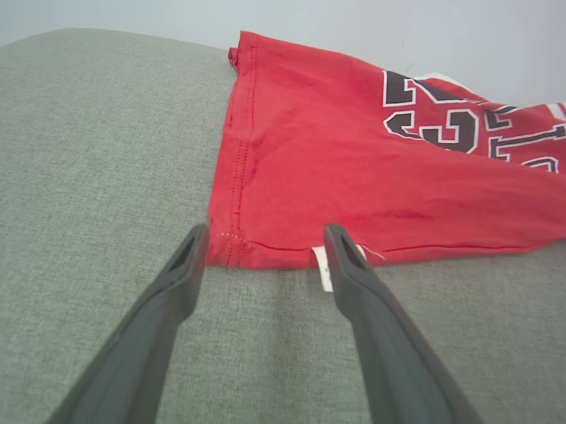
[request] What's the distance between the jersey near (357, 165) and the spot at (450, 397)?
[reply] 18.0 cm.
[request] Between the jersey near (357, 165) and the spot at (249, 295), which is further from where the shot was taken?
[reply] The jersey near (357, 165).
[request] Which is the more distant of the spot at (450, 397) and the spot at (16, 254)?
[reply] The spot at (16, 254).
[request] Which one is closer to the lens, the spot at (6, 320) or the spot at (382, 141), in this image?
[reply] The spot at (6, 320).
[request] From the camera, how far is the spot at (539, 196)?
[reply] 20.5 cm.
[request] What's the range from the camera to the spot at (157, 236)?
[reply] 15.1 cm.
[request] The spot at (539, 196) to the spot at (157, 236), how far?
[reply] 25.8 cm.
